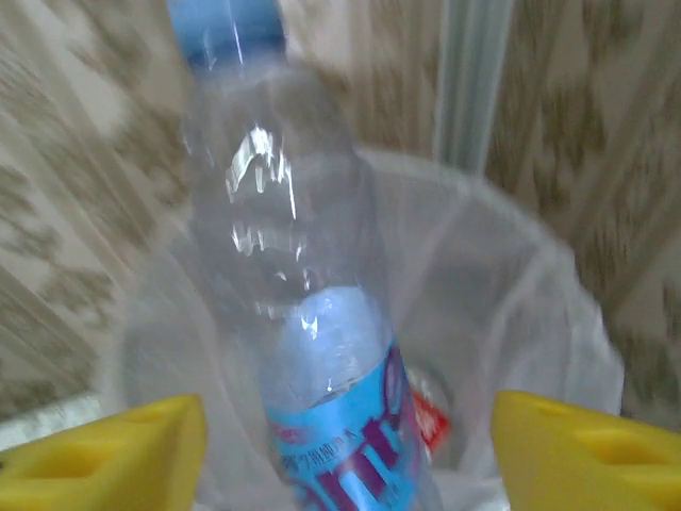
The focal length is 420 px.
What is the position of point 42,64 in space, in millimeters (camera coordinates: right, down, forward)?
(-209, -132, 285)

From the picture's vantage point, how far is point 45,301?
1.395 feet

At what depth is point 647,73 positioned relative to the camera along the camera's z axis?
0.790ft

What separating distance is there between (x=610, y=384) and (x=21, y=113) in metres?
0.412

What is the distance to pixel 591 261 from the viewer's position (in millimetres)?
335

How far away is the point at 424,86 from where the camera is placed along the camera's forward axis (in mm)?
399

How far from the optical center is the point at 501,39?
0.344 m

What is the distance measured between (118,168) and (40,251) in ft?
0.389

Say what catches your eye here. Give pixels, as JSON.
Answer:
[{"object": "clear blue-labelled bottle", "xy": [309, 319]}]

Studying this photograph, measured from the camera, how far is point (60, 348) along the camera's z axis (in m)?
0.479

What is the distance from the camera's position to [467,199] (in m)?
0.302

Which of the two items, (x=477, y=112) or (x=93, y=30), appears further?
(x=477, y=112)

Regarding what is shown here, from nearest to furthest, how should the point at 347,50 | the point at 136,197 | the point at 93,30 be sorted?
the point at 93,30
the point at 347,50
the point at 136,197

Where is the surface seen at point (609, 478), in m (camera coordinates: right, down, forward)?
(0.037, 0.031, 0.057)

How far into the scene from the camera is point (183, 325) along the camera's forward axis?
0.265 metres

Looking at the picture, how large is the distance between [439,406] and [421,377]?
0.128 feet

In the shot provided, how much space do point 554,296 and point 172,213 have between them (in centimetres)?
34.0

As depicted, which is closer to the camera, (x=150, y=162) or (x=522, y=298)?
(x=522, y=298)
